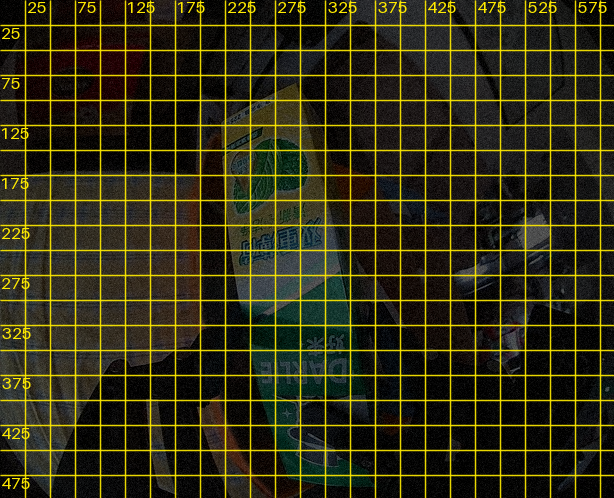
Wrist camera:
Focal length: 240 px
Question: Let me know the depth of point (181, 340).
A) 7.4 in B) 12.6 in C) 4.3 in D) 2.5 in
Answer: A)

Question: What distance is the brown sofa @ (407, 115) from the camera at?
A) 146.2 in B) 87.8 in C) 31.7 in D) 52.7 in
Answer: C)

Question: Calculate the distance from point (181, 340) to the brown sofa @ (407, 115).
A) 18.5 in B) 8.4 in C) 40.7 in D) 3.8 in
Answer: C)

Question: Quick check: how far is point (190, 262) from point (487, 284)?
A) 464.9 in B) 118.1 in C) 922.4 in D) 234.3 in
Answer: B)

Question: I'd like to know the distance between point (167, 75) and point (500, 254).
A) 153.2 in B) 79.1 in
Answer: A)

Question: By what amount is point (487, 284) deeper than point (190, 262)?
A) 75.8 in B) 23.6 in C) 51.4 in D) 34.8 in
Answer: A)

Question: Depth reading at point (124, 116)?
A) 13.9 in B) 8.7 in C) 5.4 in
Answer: A)

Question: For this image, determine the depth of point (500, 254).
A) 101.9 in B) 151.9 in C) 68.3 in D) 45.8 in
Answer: A)

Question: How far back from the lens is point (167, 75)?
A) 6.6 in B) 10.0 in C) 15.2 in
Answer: C)

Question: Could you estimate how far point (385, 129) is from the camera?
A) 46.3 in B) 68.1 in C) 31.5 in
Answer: C)

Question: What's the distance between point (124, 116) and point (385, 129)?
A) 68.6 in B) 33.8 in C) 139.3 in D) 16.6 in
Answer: B)

